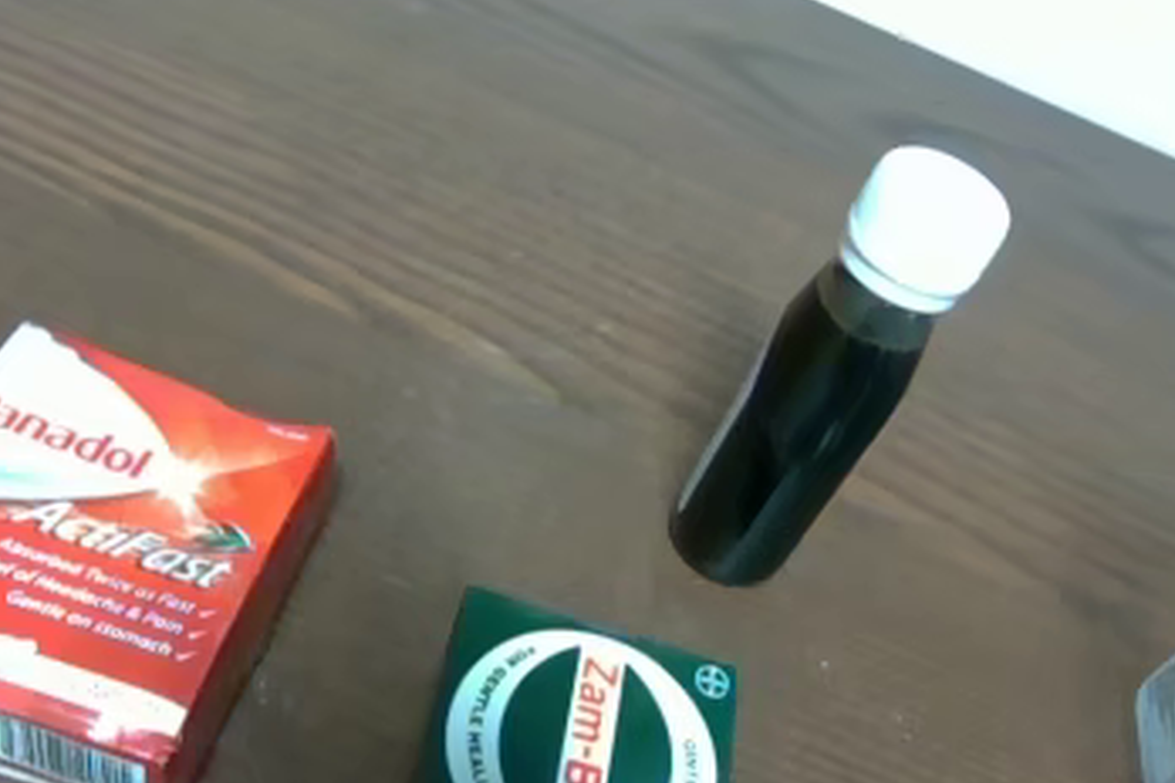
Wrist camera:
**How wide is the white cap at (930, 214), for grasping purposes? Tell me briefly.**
That'd be about 0.029 m.

